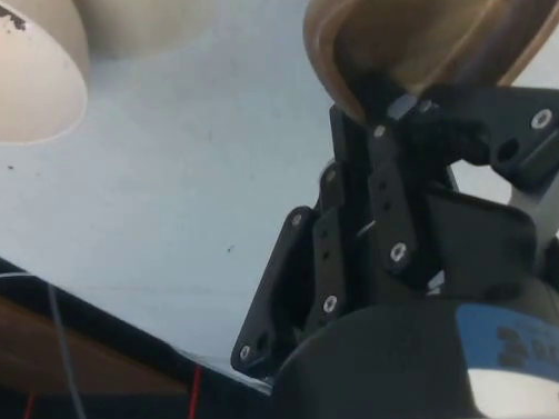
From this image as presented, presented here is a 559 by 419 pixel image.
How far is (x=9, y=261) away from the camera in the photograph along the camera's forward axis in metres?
0.659

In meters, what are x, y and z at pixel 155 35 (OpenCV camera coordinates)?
(-0.064, -0.090, 0.352)

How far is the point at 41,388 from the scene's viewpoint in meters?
1.324

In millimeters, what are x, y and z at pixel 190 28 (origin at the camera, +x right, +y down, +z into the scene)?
(-45, -92, 344)

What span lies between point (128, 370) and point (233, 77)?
0.855 meters

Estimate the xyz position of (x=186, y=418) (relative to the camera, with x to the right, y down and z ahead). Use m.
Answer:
(-0.170, 0.381, 1.239)

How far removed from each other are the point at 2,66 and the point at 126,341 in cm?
79.4

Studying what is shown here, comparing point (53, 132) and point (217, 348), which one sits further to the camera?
point (217, 348)

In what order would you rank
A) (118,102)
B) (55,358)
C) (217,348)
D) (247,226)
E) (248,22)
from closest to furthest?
(248,22)
(118,102)
(247,226)
(217,348)
(55,358)

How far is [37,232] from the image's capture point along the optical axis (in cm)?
59.3

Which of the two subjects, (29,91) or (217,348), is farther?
(217,348)

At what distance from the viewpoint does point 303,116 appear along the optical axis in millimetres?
400

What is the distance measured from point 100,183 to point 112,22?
17.9cm

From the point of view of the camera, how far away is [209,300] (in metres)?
0.707

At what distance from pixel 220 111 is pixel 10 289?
59.9 cm

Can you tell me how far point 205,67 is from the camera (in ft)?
1.214

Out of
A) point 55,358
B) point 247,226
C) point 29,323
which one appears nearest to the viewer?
point 247,226

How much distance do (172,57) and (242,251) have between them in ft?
0.827

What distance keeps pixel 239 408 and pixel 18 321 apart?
0.435m

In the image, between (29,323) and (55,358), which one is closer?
(29,323)

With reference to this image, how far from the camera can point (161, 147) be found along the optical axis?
0.448m

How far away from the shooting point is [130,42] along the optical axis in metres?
0.359

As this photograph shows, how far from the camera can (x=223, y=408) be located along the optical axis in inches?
47.91
